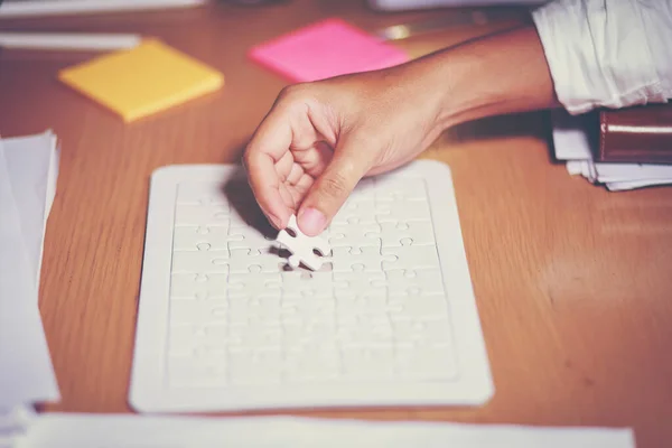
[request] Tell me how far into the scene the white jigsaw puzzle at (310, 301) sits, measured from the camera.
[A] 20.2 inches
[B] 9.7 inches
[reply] A
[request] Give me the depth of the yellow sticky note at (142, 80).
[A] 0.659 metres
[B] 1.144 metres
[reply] A
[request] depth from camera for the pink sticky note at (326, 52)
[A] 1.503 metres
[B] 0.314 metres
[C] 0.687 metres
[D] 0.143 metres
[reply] C
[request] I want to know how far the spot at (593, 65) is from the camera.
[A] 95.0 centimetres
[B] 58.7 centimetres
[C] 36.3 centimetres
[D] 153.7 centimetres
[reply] B
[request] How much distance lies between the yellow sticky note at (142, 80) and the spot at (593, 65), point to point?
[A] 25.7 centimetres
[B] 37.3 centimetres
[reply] A
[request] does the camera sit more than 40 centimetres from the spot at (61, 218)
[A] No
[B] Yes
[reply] B
